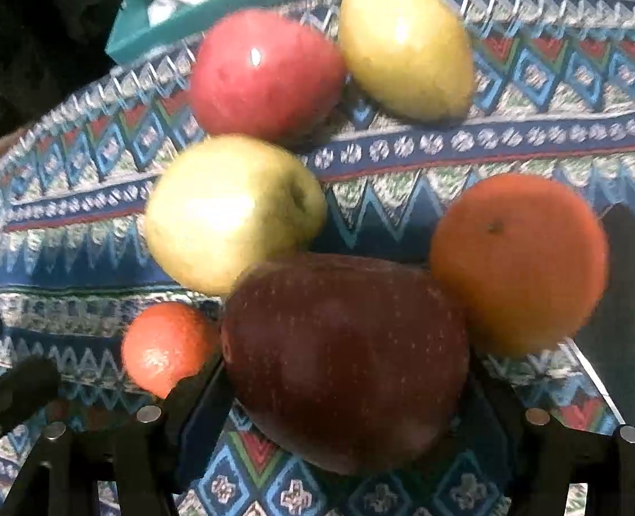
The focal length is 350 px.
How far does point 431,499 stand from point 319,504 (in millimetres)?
45

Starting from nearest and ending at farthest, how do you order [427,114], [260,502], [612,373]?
1. [612,373]
2. [260,502]
3. [427,114]

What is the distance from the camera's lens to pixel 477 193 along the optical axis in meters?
0.100

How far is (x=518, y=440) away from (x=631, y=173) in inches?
6.13

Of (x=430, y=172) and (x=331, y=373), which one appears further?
(x=430, y=172)

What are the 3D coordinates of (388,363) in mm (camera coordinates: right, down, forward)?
(15, 23, 72)

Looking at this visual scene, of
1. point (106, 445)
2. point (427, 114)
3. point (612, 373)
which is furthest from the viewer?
point (427, 114)

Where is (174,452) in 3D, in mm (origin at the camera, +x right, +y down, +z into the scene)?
(-33, 43, 65)

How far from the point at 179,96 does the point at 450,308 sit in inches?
8.26

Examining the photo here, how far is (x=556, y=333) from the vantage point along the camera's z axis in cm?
7.8

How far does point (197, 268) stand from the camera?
115mm

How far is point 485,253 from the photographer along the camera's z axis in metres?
0.087

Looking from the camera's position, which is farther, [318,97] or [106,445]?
[318,97]

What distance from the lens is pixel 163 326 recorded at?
12.8 cm

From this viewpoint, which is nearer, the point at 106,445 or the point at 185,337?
the point at 106,445

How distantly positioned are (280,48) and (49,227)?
21.0 cm

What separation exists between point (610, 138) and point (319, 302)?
0.179 meters

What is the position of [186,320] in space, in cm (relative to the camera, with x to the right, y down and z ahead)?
(-5.3, 2.5, 13.3)

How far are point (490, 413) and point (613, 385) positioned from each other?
80 mm

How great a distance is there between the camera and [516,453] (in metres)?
0.059

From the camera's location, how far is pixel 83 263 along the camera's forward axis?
189 mm

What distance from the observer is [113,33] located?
327 millimetres

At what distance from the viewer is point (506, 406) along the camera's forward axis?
0.072 m
